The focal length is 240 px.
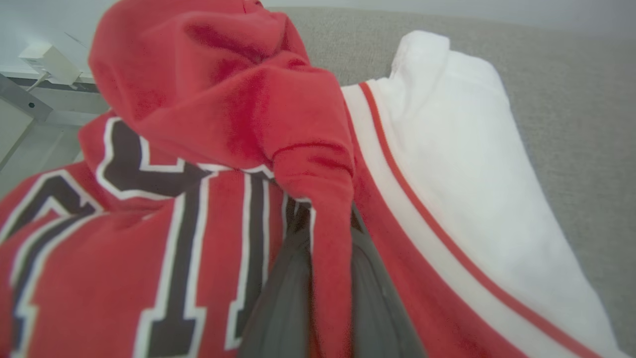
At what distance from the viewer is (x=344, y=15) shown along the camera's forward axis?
177 millimetres

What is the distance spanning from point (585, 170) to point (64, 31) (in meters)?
0.781

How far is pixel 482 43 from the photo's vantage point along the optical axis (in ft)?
0.499

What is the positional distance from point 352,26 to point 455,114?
108 mm

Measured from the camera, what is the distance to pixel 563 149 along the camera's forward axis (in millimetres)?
110

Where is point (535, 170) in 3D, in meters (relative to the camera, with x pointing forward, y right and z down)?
(0.106, 0.099, -0.009)

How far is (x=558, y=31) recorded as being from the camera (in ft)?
0.526

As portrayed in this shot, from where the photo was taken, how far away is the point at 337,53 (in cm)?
15.4

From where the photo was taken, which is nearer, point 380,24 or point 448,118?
point 448,118

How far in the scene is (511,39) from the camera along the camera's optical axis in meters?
0.154

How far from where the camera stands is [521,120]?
0.391 feet

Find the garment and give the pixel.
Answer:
(223, 114)

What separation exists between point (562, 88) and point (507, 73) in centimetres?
3.1

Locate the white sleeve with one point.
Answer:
[461, 164]

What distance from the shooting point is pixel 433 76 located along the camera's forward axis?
0.369 feet

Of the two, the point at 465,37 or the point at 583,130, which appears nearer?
the point at 583,130

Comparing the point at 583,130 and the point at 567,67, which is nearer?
the point at 583,130

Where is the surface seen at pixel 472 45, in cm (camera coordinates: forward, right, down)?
(15.1, 10.0, -9.3)

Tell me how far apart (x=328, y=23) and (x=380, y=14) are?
0.041 metres
